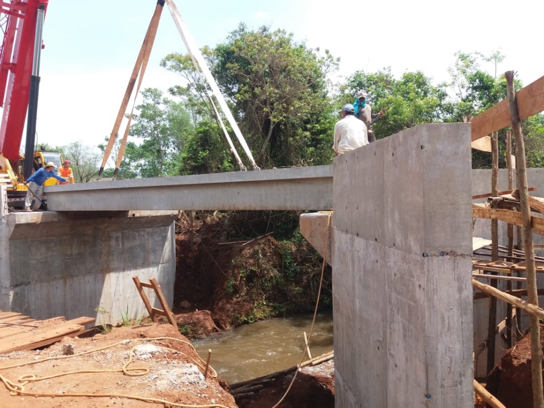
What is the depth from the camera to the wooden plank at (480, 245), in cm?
710.9
